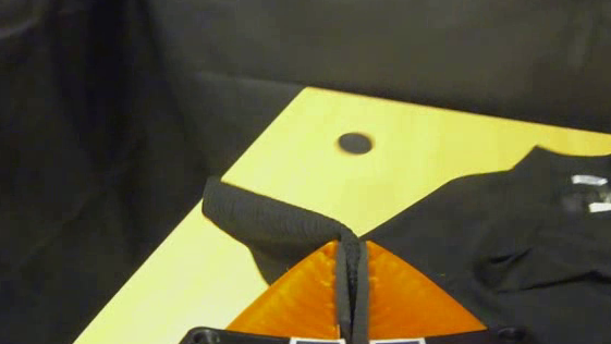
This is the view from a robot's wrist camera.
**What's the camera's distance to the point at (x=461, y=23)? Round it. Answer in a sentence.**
Its depth is about 45 centimeters.

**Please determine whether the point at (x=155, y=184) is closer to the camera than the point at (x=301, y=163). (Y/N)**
N.

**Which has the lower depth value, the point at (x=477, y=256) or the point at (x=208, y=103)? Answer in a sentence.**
It's the point at (x=477, y=256).

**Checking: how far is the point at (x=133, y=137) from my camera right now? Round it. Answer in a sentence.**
I'd say 69 centimeters.

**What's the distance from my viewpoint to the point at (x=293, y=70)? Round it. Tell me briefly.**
61 centimeters, roughly.

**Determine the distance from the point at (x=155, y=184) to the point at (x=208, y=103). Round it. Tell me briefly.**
Straight line: 26 centimeters.

